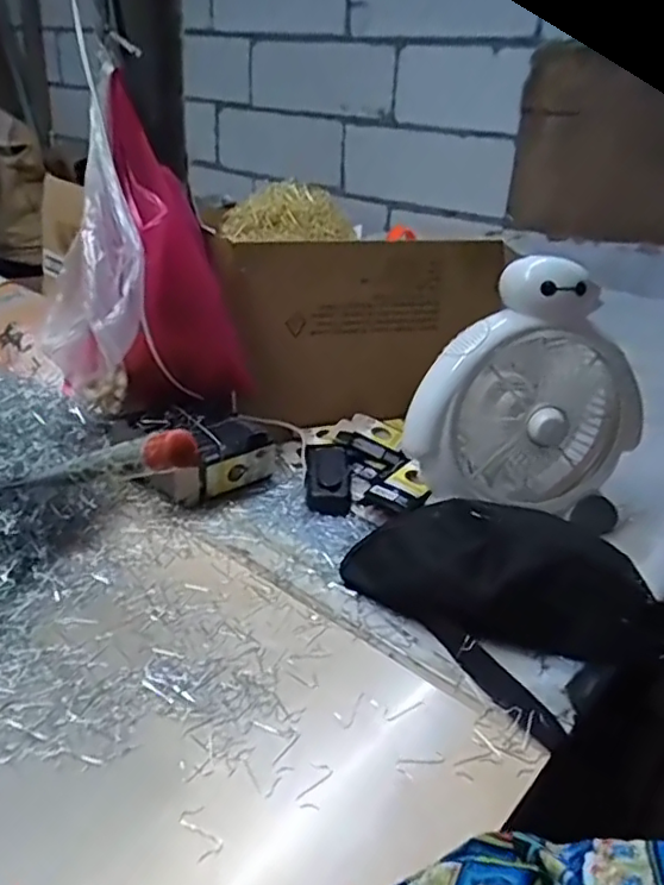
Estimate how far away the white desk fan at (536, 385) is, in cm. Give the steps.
Opposite edges: (527, 255), (525, 507)
Physical size ≈ 26.4 cm
Size in pixels = √((527 - 525)² + (507 - 255)²) = 252 px
Focal length ≈ 690 px
Depth = focal length · physical size / size in pixels = 690 · 26.4 / 252 = 72.3 cm
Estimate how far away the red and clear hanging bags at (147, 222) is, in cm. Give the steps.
Opposite edges: (113, 68), (224, 397)
Physical size ≈ 36.9 cm
Size in pixels = √((224 - 113)² + (397 - 68)²) = 347 px
Depth = focal length · physical size / size in pixels = 690 · 36.9 / 347 = 73.4 cm
